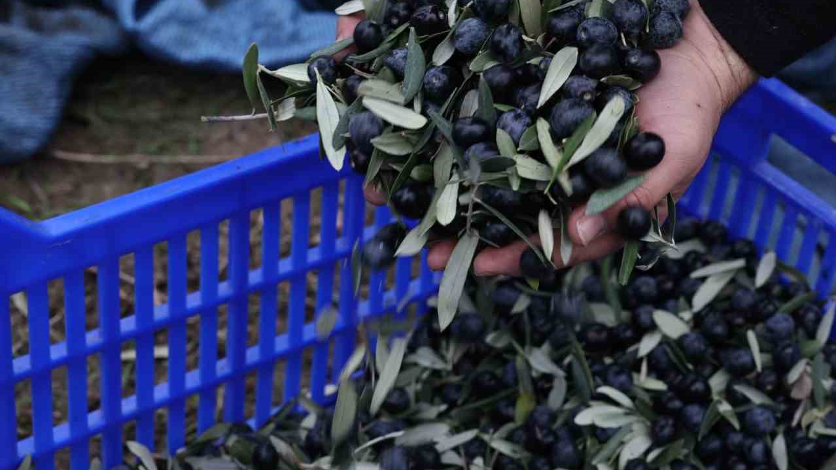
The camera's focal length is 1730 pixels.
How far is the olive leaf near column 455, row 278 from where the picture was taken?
The camera is 859 millimeters from the olive leaf near column 455, row 278.
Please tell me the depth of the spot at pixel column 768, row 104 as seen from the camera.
1077 millimeters.
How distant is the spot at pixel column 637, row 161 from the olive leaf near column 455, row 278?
Roughly 110 millimeters.
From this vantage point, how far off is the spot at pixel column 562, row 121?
Maybe 839 millimeters.
